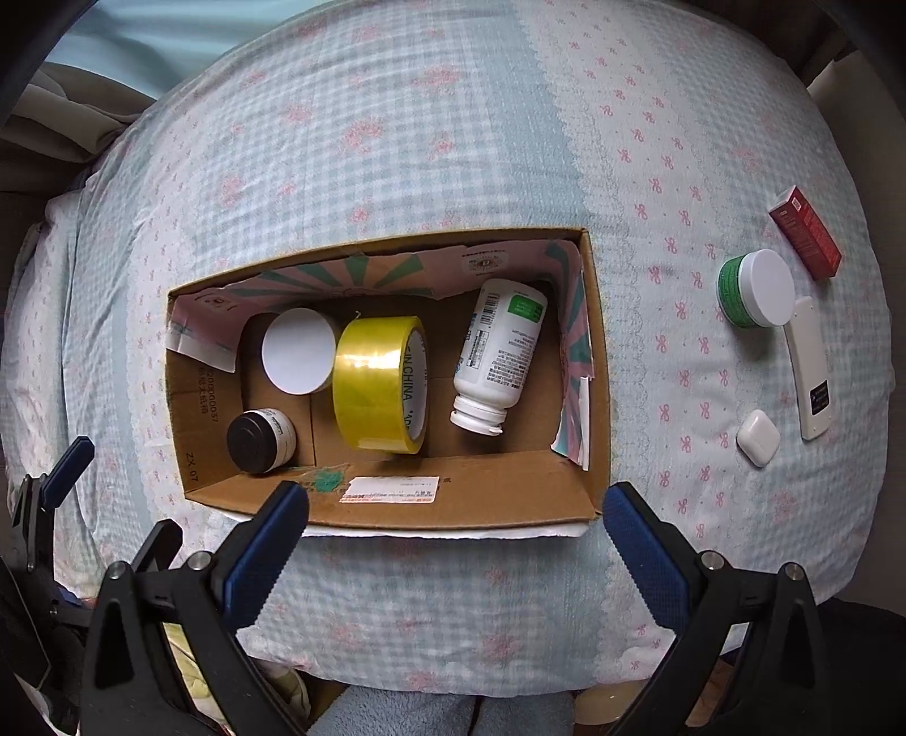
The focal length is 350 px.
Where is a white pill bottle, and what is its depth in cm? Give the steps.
Position in the image: (492, 369)
Edge pixels: (473, 431), (518, 282)
Size in pixels = sqrt((518 - 473)**2 + (431 - 282)**2) = 156 px
True size ~ 10.8 cm
Distance = focal length * true size / size in pixels = 350 * 10.8 / 156 = 24.2 cm
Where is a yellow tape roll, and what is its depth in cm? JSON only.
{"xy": [382, 359], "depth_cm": 20.2}
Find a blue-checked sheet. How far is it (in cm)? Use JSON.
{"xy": [649, 126], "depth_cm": 24.2}
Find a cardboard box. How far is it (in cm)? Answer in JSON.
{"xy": [504, 481], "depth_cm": 22.9}
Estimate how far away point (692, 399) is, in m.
0.27
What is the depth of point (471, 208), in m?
0.27
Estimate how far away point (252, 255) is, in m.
0.30
